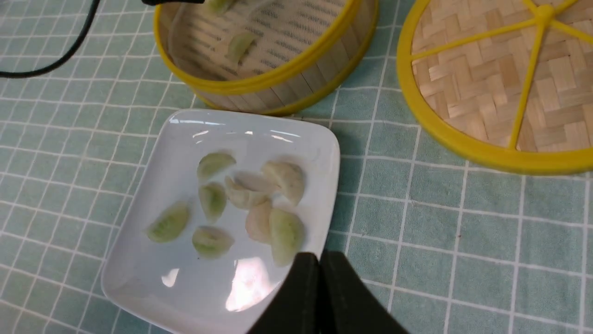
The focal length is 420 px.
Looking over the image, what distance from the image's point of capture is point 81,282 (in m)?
0.503

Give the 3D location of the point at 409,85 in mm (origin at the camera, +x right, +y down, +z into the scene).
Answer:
(104, -89, 420)

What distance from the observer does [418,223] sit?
0.384 m

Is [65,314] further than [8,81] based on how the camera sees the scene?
No

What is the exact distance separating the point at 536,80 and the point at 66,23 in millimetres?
729

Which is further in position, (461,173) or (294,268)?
(461,173)

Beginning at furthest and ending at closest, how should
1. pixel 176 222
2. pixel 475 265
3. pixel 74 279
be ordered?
pixel 74 279 → pixel 176 222 → pixel 475 265

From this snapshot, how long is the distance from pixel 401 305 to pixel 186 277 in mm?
229

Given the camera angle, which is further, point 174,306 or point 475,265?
point 174,306

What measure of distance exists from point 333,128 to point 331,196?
0.087 meters

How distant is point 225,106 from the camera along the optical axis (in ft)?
1.585

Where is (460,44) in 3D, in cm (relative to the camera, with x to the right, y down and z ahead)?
(14.8, -12.4, 40.3)

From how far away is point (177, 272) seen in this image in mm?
458

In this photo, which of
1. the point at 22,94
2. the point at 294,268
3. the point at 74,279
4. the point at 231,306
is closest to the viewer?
the point at 294,268

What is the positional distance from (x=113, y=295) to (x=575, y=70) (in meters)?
0.502

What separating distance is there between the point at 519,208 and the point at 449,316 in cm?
10.8

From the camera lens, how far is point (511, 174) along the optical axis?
1.215 ft

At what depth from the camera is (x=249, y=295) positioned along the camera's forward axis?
0.419 meters

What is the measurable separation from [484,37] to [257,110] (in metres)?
0.240

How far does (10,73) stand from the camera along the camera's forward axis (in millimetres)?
731

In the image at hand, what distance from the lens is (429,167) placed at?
40.0 cm

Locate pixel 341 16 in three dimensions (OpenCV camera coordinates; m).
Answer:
(0.035, -0.154, 0.410)

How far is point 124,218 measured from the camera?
1.591 feet
